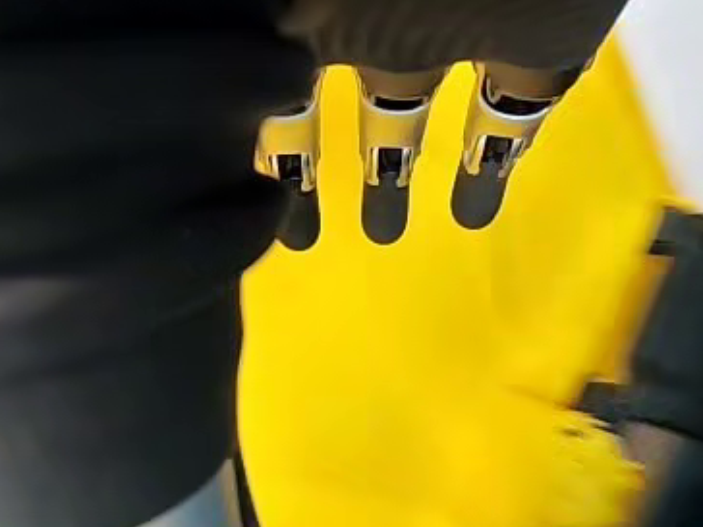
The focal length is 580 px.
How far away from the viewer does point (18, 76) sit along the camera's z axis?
0.137ft

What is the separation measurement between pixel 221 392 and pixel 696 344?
0.311m

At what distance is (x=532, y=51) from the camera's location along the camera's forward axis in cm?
8.5

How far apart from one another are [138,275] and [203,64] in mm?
19

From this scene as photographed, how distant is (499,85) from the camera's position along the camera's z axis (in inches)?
4.68

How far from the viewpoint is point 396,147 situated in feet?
0.500

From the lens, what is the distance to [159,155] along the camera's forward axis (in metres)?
0.051

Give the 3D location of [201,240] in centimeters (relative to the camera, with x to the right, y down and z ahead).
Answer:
(-1.4, -0.2, 5.6)

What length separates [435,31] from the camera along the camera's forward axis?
0.248ft

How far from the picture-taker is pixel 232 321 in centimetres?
6.5

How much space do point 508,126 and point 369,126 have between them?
0.034 meters

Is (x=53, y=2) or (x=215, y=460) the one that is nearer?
(x=53, y=2)

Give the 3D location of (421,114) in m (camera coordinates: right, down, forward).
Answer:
(0.017, -0.036, 0.144)

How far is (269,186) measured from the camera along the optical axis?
0.209ft

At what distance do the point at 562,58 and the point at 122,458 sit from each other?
0.268ft

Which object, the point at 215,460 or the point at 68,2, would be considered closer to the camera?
the point at 68,2

